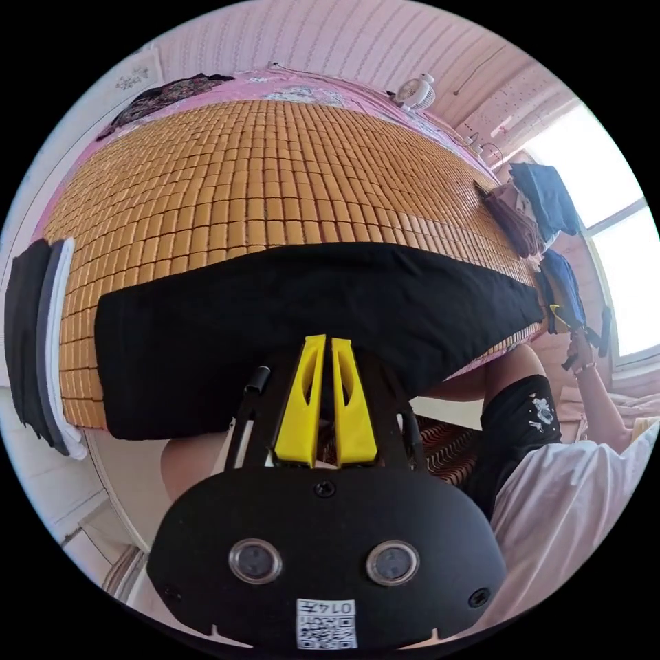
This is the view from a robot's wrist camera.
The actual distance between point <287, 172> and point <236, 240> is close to 15.7 centimeters.
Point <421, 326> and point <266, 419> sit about 22.4 centimeters from each other.
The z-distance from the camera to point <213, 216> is 18.9 centimeters.
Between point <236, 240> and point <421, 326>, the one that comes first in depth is point <236, 240>.
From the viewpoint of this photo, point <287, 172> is 23.5 centimeters away.
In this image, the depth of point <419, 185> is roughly 33.7 centimeters.
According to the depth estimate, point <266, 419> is 6.9 centimeters from the camera.
